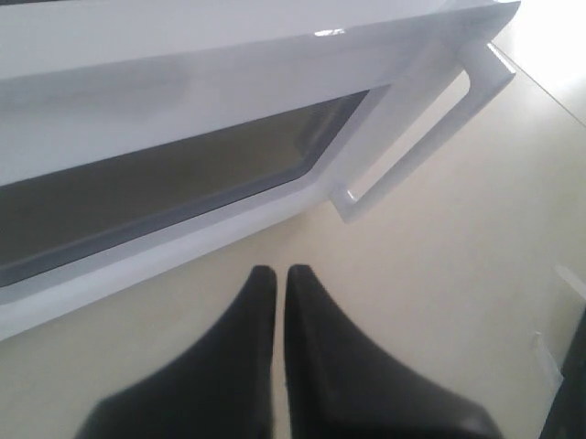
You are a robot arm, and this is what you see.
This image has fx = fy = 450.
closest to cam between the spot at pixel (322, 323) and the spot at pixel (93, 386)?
The spot at pixel (322, 323) is closer to the camera.
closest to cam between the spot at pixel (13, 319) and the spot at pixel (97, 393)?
The spot at pixel (13, 319) is closer to the camera.
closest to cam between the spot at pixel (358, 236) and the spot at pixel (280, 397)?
The spot at pixel (280, 397) is closer to the camera.
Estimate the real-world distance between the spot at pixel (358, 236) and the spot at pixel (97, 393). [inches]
Roughly 9.7 inches in a straight line.
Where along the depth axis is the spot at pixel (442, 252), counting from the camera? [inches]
Around 17.5 inches.
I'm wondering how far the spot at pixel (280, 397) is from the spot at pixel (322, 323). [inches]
About 11.0 inches, straight-line.
